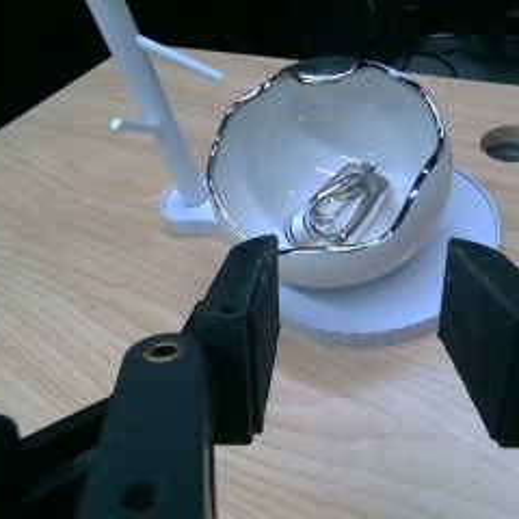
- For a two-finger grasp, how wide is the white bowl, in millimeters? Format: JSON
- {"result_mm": 130}
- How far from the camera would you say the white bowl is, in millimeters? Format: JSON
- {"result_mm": 307}
